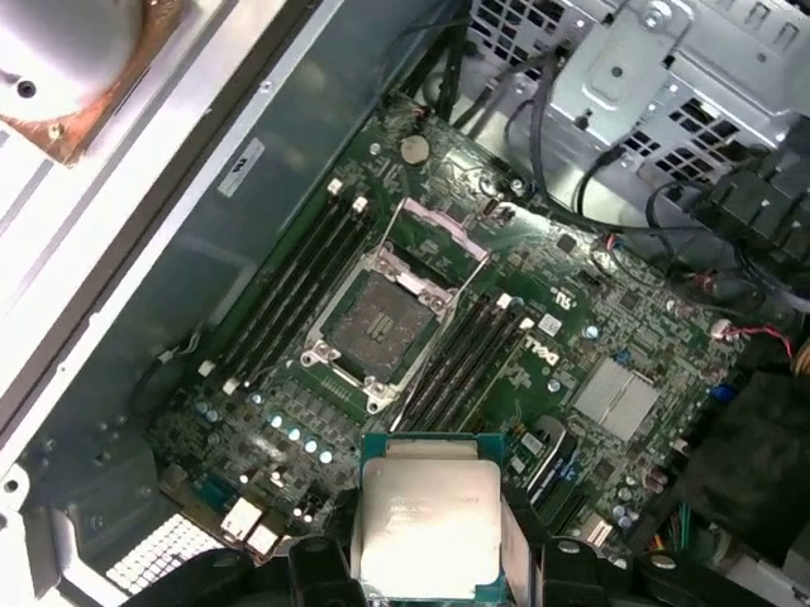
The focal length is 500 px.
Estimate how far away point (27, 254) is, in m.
0.37
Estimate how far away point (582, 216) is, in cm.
33.8
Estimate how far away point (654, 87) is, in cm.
26.7
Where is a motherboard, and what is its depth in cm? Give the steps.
Pixel: (418, 304)
Edge pixels: (258, 274), (629, 528)
Span in the image = sqrt((629 - 258)^2 + (528 - 274)^2) = 450 px
True span: about 30.3 cm
Depth = focal length * true span / span in the image = 500 * 30.3 / 450 = 33.7 cm
